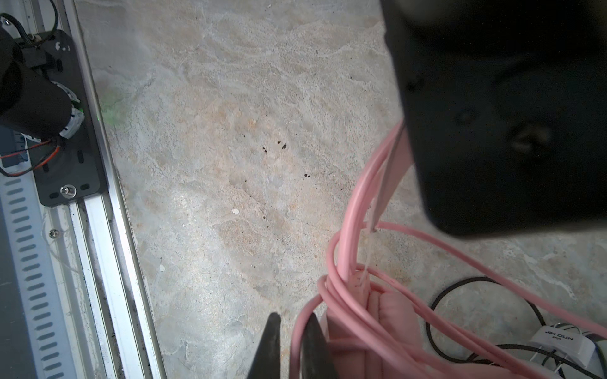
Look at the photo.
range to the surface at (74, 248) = 257 mm
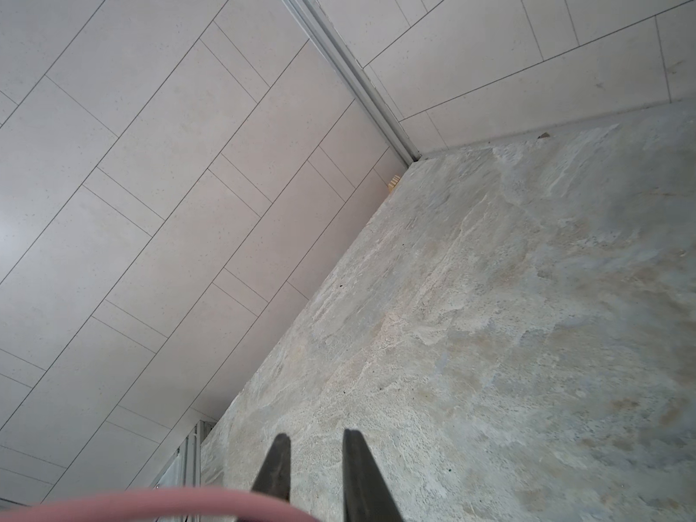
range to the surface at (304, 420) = 391 mm
